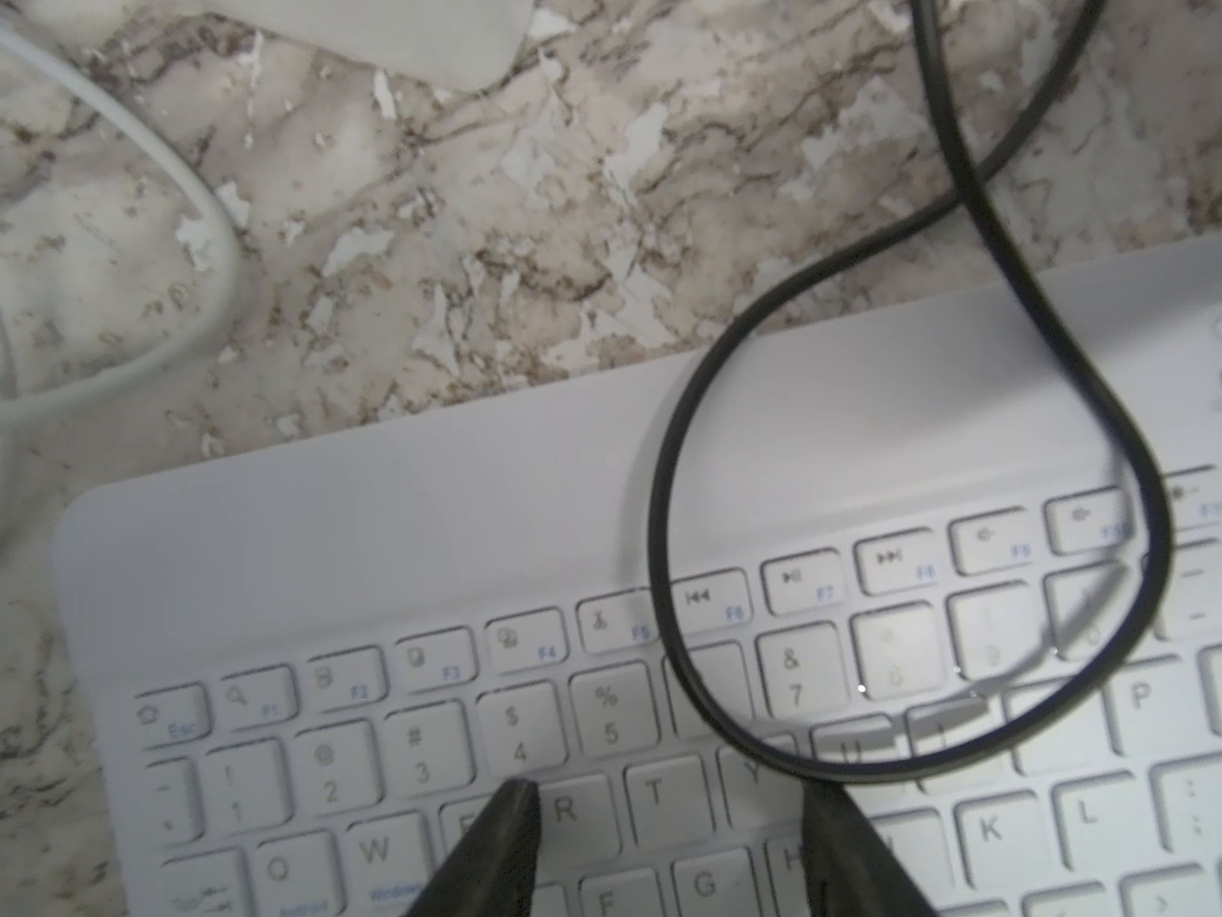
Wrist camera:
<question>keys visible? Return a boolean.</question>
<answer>true</answer>
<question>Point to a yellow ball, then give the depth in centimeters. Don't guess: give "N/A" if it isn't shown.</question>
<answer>N/A</answer>
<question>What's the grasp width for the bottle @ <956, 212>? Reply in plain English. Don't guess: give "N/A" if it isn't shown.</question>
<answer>N/A</answer>
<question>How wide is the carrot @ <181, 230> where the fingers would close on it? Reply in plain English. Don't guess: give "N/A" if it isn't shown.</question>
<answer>N/A</answer>
